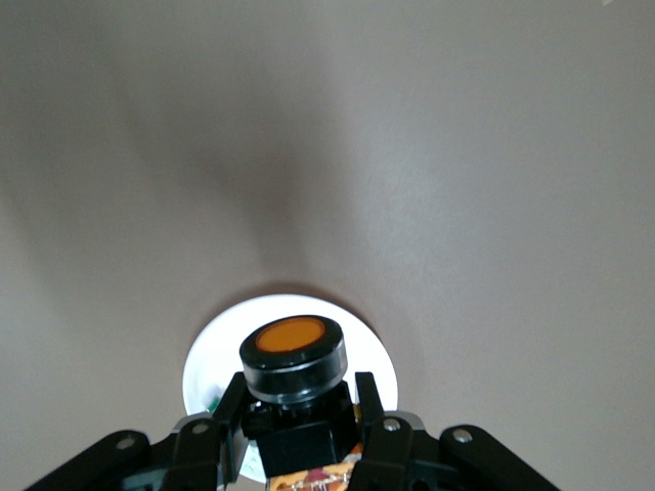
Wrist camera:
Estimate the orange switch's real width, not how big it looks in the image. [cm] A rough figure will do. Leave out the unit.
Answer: 3
